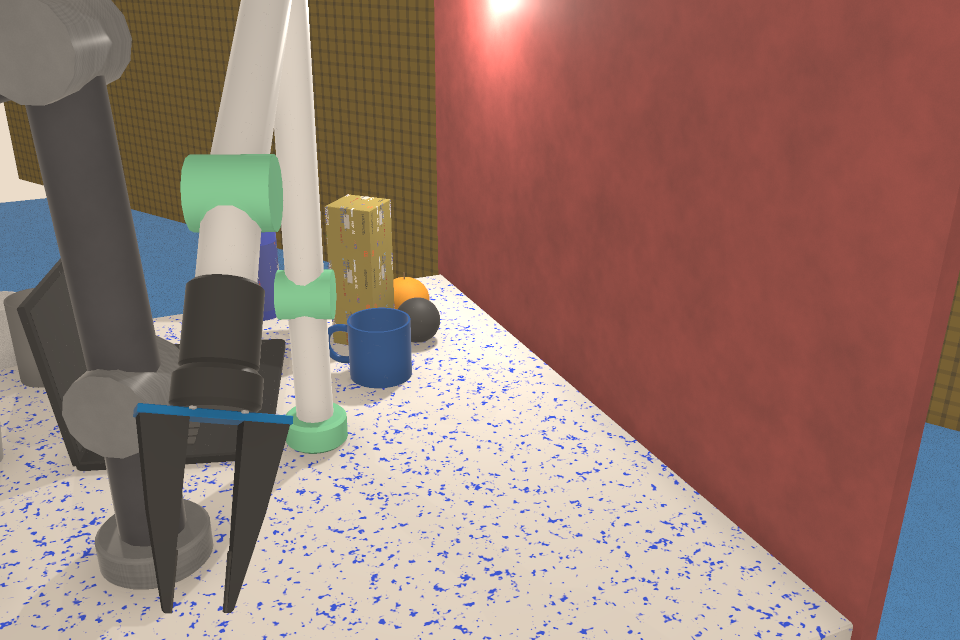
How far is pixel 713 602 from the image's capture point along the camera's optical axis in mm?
827

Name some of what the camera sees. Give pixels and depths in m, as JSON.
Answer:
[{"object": "box", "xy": [359, 256], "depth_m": 1.269}, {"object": "mug", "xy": [377, 349], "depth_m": 1.187}]

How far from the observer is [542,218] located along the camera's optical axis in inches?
47.99

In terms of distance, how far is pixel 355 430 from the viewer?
1.108 meters

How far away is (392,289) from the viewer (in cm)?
134.3

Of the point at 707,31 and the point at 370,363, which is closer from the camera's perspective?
the point at 707,31

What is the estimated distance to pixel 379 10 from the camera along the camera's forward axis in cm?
366.0

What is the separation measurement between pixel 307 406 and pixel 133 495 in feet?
0.854

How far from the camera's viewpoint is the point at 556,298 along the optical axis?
121.9 cm

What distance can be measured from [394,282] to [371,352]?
0.216 metres

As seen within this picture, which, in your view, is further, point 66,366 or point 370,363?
point 370,363

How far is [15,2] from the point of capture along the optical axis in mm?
644

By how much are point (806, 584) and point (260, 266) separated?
2.932 feet

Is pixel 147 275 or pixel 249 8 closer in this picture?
pixel 249 8

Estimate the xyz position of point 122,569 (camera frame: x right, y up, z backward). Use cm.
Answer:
(-32.6, -22.7, -82.8)

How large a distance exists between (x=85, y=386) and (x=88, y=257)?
0.113 meters

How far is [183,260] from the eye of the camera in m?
4.329

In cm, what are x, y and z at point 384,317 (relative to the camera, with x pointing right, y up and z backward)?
(-13.2, 0.3, -125.7)
